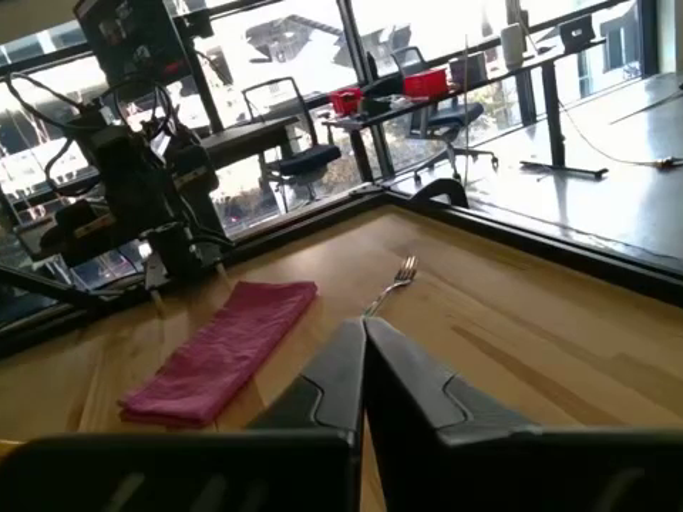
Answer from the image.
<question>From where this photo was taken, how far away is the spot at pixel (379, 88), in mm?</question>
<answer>3104</answer>
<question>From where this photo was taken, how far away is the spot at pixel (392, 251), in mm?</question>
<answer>638</answer>
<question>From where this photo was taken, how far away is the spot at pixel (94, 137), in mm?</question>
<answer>546</answer>
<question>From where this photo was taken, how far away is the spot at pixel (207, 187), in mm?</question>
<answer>590</answer>
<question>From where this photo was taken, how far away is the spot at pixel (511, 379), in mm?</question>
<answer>352</answer>
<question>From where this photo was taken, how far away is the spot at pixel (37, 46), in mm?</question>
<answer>3032</answer>
